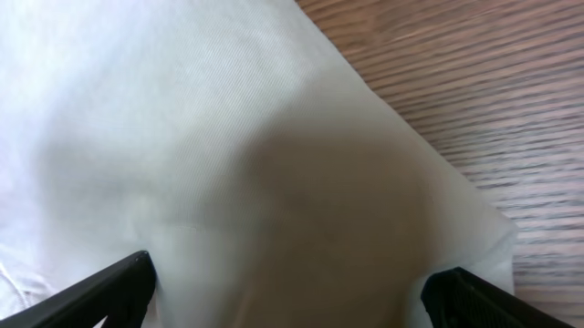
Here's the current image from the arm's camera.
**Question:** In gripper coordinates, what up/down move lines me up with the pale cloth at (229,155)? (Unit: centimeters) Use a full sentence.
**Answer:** In the gripper frame, the vertical correction needed to align with the pale cloth at (229,155) is 2.3 cm up.

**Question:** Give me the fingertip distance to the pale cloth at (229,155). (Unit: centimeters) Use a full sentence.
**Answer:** The straight-line distance between the gripper tips and the pale cloth at (229,155) is 5.1 cm.

